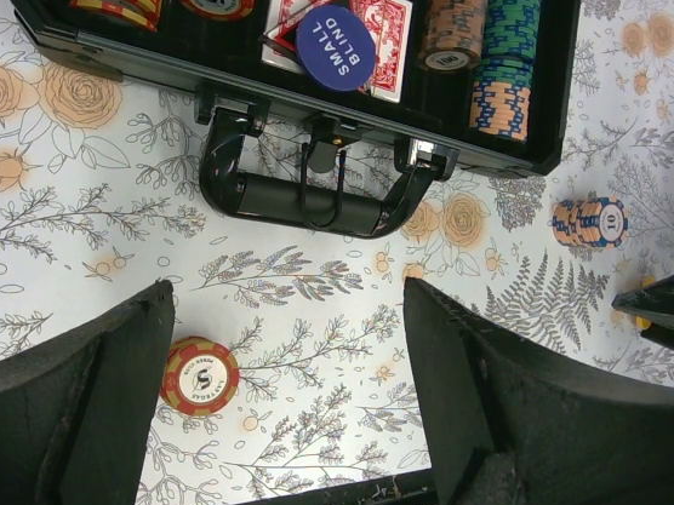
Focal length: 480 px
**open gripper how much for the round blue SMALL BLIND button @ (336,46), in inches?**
1.8

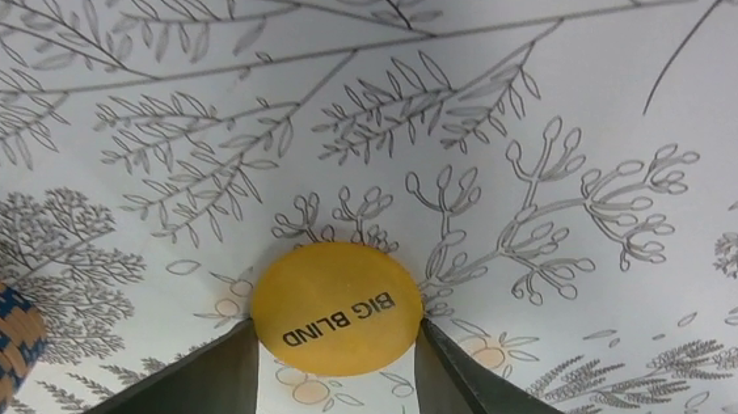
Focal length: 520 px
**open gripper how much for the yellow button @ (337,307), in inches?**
1.8

